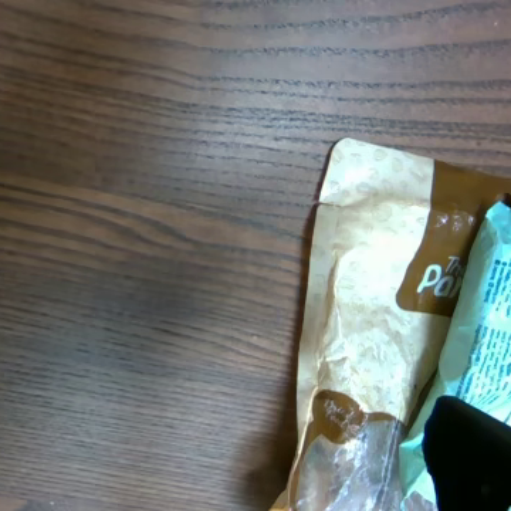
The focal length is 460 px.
Operator: Would the gripper have to move left or right to meet the tan PanTree pouch @ x=405, y=205?
Robot: right
Operator: From the fingertips, how far forward (along the gripper axis) is the tan PanTree pouch @ x=405, y=205? Round it.
Robot: 11 centimeters
